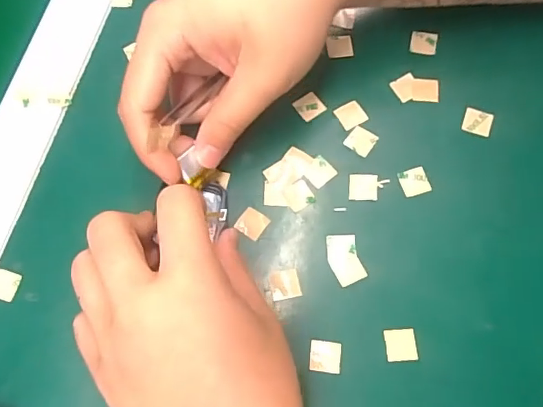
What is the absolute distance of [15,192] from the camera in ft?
0.937

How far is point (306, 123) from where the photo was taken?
0.301 meters

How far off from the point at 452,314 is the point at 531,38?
0.180m

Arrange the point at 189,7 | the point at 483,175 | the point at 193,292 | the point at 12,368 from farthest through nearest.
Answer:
the point at 483,175 > the point at 12,368 > the point at 189,7 > the point at 193,292

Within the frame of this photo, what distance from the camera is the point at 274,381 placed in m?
0.196

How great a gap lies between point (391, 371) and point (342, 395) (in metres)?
0.028

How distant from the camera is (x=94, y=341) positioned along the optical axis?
0.216 metres

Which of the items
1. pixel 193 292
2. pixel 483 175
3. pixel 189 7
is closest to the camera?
pixel 193 292

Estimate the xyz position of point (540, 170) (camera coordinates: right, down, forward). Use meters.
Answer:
(0.149, -0.018, 0.286)

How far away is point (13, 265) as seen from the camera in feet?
0.893

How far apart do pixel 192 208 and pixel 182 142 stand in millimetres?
68

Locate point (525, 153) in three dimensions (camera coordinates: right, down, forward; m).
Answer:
(0.143, -0.028, 0.290)

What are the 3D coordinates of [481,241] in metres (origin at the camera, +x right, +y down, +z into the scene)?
(0.114, 0.021, 0.277)

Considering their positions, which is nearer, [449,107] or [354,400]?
[354,400]

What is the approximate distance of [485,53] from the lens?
0.317 metres

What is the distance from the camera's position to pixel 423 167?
29.1cm

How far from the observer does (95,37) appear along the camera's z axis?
325 mm

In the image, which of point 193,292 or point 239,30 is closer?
point 193,292

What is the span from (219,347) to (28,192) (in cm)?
16.6

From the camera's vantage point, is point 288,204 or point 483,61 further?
point 483,61

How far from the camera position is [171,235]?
0.669 ft

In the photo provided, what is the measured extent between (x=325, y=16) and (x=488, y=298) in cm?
16.7

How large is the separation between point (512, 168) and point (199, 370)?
0.682ft
